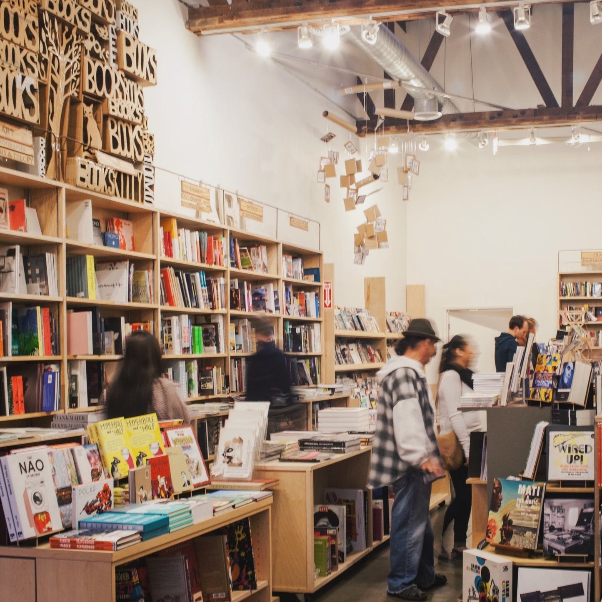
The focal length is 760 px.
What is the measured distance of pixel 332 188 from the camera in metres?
9.32

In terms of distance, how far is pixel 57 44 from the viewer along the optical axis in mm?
4531

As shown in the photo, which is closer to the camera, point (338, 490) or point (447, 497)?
point (338, 490)

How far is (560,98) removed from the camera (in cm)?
1105

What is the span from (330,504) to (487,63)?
8311 mm

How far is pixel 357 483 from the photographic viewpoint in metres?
5.33

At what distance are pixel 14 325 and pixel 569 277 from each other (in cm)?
863

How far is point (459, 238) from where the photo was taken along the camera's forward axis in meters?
11.5

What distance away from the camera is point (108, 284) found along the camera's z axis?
4828mm

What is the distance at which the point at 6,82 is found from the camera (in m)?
4.02

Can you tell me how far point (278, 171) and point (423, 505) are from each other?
4.44 meters

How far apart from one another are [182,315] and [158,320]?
0.42 metres

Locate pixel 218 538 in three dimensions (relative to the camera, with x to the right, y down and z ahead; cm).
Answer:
(-36, 102, 329)

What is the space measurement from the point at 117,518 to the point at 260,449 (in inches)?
62.5

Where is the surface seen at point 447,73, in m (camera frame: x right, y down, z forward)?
(2.19, -3.39, 11.41)

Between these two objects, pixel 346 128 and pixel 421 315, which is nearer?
pixel 346 128

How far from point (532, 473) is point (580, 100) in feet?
24.6

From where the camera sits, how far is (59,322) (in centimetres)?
424

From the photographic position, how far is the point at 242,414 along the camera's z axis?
4215mm

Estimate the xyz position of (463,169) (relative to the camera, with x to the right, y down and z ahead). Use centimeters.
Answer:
(245, -198, 1152)

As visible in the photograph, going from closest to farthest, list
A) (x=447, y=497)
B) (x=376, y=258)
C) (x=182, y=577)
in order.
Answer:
(x=182, y=577)
(x=447, y=497)
(x=376, y=258)

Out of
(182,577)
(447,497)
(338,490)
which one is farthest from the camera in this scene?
(447,497)

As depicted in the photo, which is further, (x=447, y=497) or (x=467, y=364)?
(x=447, y=497)
